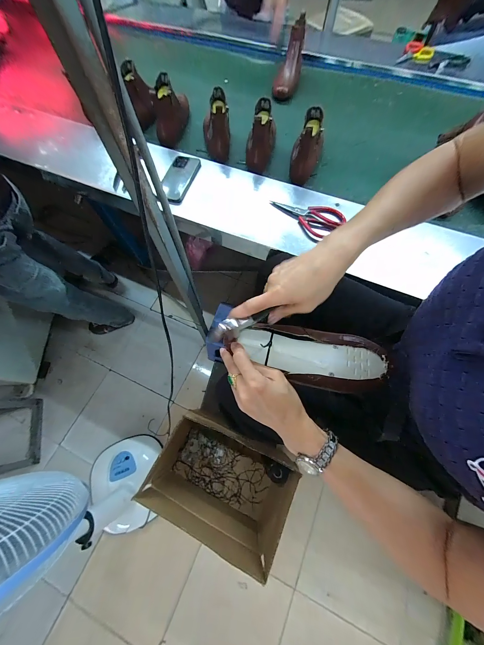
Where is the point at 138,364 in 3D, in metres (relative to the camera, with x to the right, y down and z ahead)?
(-0.577, 0.231, 1.251)

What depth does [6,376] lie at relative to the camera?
948 millimetres

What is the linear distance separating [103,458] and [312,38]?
1.955 m

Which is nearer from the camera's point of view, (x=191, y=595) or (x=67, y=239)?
(x=191, y=595)

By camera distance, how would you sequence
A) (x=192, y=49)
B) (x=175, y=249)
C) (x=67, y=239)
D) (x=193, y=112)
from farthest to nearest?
(x=67, y=239) > (x=192, y=49) > (x=193, y=112) > (x=175, y=249)

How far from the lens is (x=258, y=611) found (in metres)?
0.882

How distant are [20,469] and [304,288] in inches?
57.85

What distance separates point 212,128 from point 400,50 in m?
0.923

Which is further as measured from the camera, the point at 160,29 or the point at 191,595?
the point at 160,29

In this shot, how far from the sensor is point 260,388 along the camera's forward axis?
26.4 cm

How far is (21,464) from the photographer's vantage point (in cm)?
102.1

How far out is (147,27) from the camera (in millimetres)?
1057

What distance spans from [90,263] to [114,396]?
69.4 centimetres

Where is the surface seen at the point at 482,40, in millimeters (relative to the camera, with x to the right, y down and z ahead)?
(942, -1107, 882)

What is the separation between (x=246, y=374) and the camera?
27.2 cm

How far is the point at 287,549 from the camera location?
948mm

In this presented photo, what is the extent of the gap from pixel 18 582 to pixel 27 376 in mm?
972

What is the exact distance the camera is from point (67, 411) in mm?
1147

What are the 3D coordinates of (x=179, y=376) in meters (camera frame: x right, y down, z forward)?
(-0.334, 0.291, 1.207)

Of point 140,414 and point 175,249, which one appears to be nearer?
point 175,249

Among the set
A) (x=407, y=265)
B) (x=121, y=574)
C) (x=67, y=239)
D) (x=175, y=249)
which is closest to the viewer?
(x=175, y=249)

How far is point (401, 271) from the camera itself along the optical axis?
65.3 centimetres

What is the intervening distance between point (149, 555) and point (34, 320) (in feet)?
3.681
